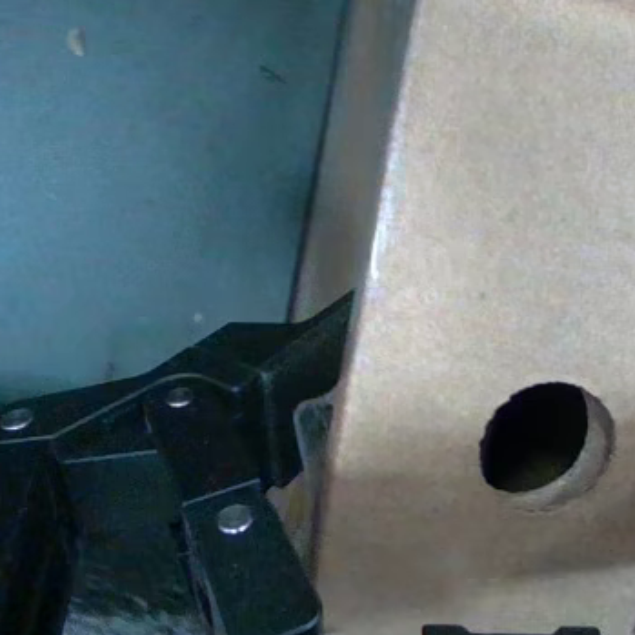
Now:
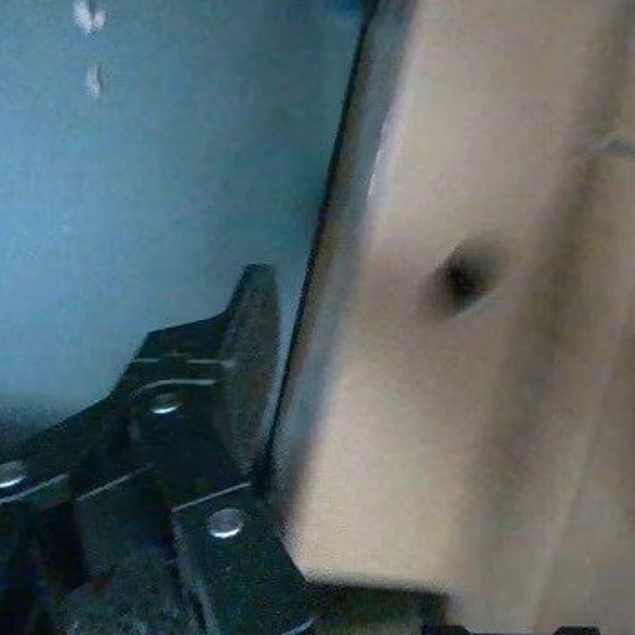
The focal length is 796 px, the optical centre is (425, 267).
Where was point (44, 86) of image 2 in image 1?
[25, 48]
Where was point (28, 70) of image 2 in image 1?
[8, 32]
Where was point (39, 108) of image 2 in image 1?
[20, 71]
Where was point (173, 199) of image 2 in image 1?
[163, 163]
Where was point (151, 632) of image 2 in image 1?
[152, 609]
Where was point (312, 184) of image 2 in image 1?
[305, 145]
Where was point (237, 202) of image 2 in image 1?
[229, 166]
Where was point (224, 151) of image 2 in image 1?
[214, 113]
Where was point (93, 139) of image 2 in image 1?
[78, 102]
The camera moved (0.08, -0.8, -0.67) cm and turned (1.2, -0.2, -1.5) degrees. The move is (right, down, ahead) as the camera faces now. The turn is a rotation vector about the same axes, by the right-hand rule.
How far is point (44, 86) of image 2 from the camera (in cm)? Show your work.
In image 1: (25, 48)
Lens distortion: small
With the camera's turn undone = (25, 48) rotated by (-1.2, 0.2, 1.5) degrees = (36, 56)
Disparity in y = 56 - 86 = -30 px
Pixels from centre = 56 - 267 = -211 px
Depth = (focal length * move down - pixels from centre * move ahead) / disparity = (796 * (-0.8) - (-211) * (-0.67)) / (-30) = (-636.8 - 141.37) / (-30) = -778.17 / (-30) = 25.9 cm
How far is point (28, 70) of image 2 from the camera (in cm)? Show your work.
In image 1: (8, 32)
Lens distortion: small
With the camera's turn undone = (8, 32) rotated by (-1.2, 0.2, 1.5) degrees = (20, 40)
Disparity in y = 40 - 70 = -30 px
Pixels from centre = 40 - 267 = -227 px
Depth = (focal length * move down - pixels from centre * move ahead) / disparity = (796 * (-0.8) - (-227) * (-0.67)) / (-30) = (-636.8 - 152.09) / (-30) = -788.89 / (-30) = 26.3 cm
